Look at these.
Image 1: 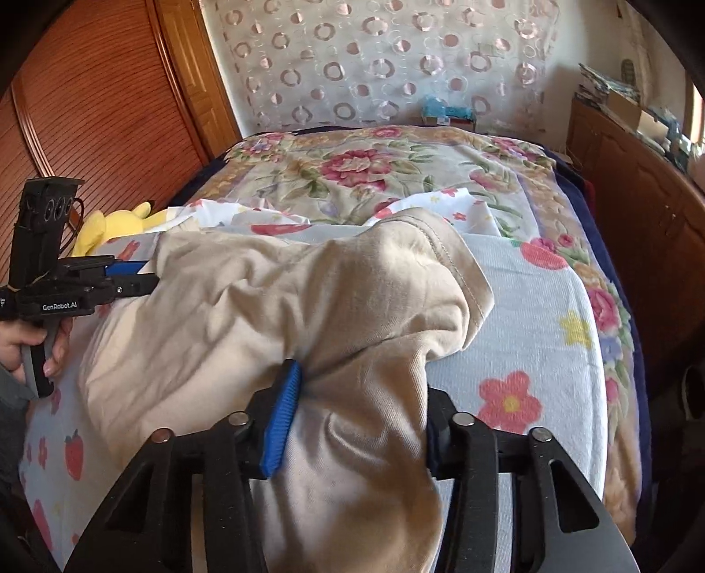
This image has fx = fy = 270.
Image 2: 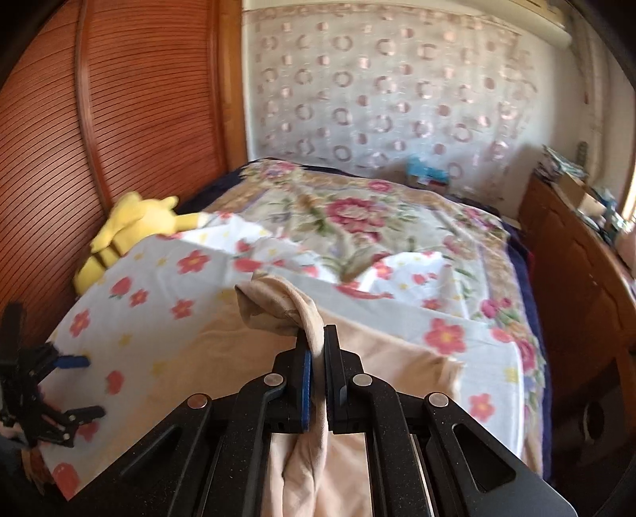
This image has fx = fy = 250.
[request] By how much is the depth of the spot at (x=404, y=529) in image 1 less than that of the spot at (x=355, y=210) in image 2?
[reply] 90 centimetres
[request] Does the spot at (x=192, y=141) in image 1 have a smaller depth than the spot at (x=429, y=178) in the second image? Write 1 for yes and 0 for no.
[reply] 1
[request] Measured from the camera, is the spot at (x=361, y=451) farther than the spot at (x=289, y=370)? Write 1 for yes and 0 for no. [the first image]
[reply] 0
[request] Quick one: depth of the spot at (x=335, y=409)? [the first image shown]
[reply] 10 centimetres
